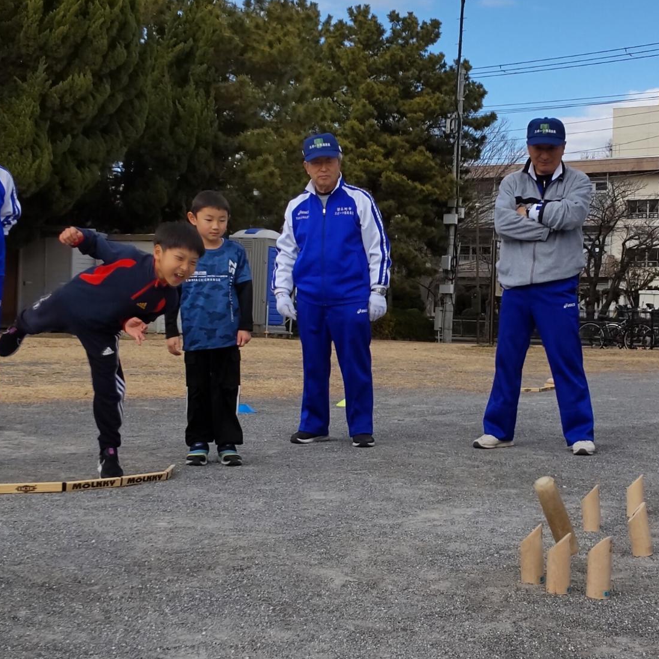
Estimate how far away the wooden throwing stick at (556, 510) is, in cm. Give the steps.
Endpoints: (542, 477), (571, 553)
Physical span ≈ 25.2 cm
Apparent span = √((571 - 542)² + (553 - 477)²) = 81 px
Focal length ≈ 1100 px
Distance = focal length × physical span / apparent span = 1100 × 25.2 / 81 = 342.2 cm
